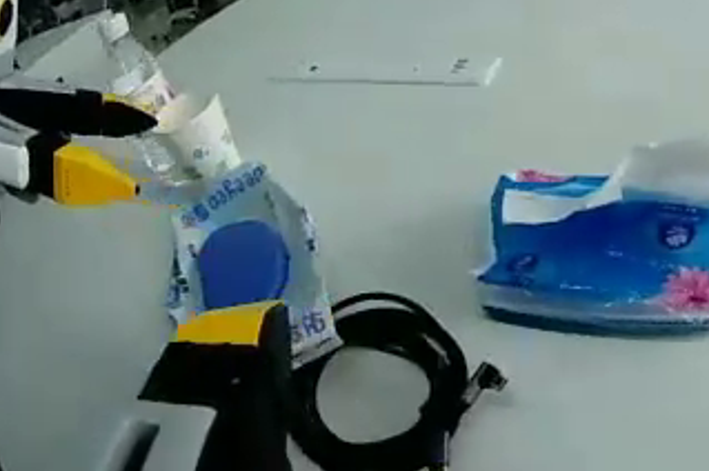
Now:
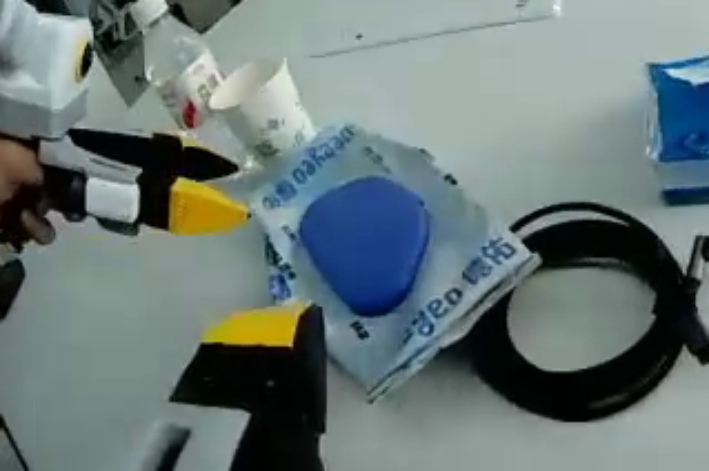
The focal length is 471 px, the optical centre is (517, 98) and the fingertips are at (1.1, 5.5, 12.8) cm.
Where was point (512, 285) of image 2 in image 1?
[315, 356]
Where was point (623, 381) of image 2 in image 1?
[380, 461]
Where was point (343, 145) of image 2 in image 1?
[253, 183]
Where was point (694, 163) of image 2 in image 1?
[514, 289]
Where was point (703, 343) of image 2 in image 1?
[438, 461]
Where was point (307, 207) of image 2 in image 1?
[211, 233]
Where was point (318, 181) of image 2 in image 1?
[226, 211]
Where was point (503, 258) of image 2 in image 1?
[313, 331]
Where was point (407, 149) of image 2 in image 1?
[293, 205]
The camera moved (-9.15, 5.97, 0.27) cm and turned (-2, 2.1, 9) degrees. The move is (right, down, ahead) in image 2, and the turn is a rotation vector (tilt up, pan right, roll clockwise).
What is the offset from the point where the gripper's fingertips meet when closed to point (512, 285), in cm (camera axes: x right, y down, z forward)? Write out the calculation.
Same point in image 1: (315, 356)
Lens distortion: too large to triangulate
Estimated depth ≈ 21.1 cm
Right of the camera ≈ -0.2 cm
Down from the camera ≈ 8.9 cm
From the fingertips = (right, down, depth) − fingertips = (-0.2, 8.9, 21.1) − (1.1, 5.5, 12.8) = (-1.3, 3.4, 8.3) cm
Would closing now pinch that exact spot? no
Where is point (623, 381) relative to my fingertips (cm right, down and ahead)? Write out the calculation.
Same point in image 1: (380, 461)
Lens distortion: too large to triangulate
Estimated depth ≈ 17.5 cm
Right of the camera ≈ 4.6 cm
Down from the camera ≈ 12.4 cm
From the fingertips = (right, down, depth) − fingertips = (4.6, 12.4, 17.5) − (1.1, 5.5, 12.8) = (3.5, 6.9, 4.7) cm
Would closing now pinch that exact spot? no
